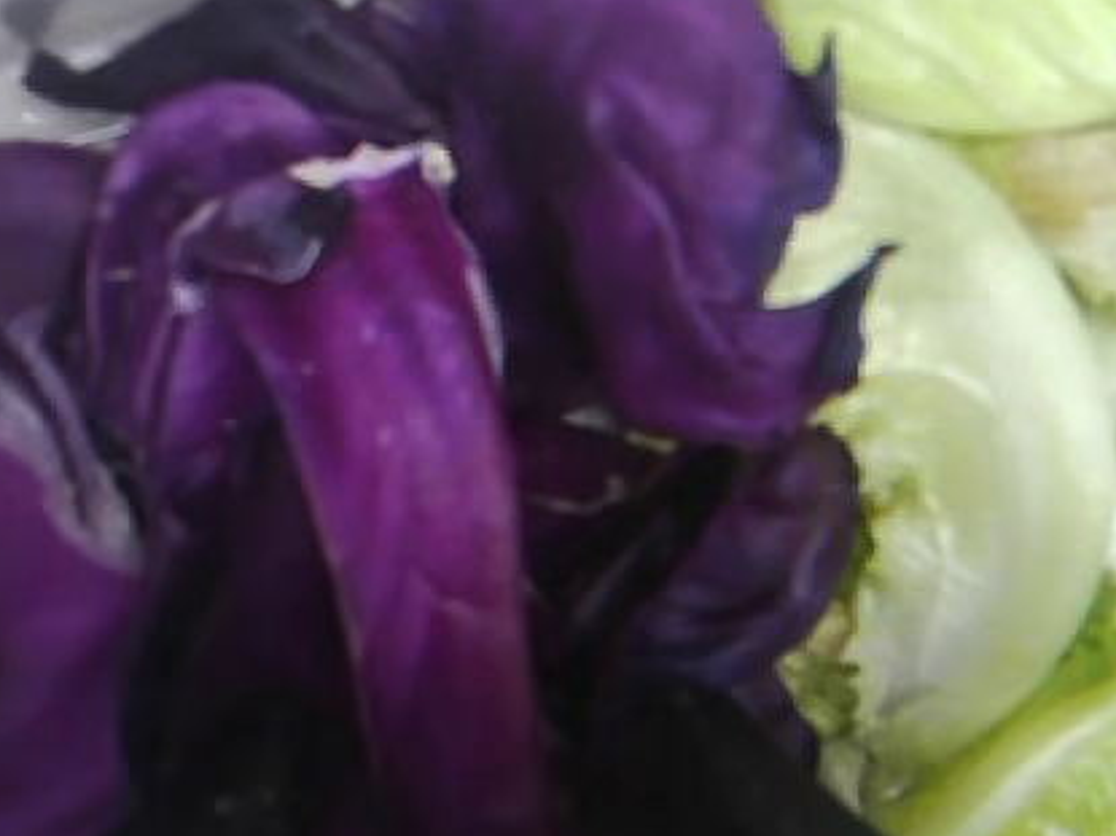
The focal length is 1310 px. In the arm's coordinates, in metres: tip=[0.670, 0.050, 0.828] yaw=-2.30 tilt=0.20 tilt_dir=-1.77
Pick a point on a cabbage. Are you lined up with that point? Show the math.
Cabbage: pixel (423, 579)
Spot straight below the gripper: (486, 791)
Gap right in the picture ≈ -0.006 m
Gap up in the picture ≈ 0.023 m
Picture right, in the arm's axes = (cos(yaw), sin(yaw)) = (cos(-2.30), sin(-2.30)) = (-0.666, -0.746)
Picture up, in the arm's axes = (-sin(yaw), cos(yaw)) = (0.746, -0.666)
Move = gap right · picture right + gap up · picture up = -0.006 · (-0.666, -0.746) + 0.023 · (0.746, -0.666) = (0.021, -0.011) m
Target = tip + move = (0.670, 0.050) + (0.021, -0.011) = (0.691, 0.039) m
Distance to move = √(0.021² + (-0.011)²) = 0.024 m
Lined up (within 0.02 m)? 0.024 ≥ 0.02, so no
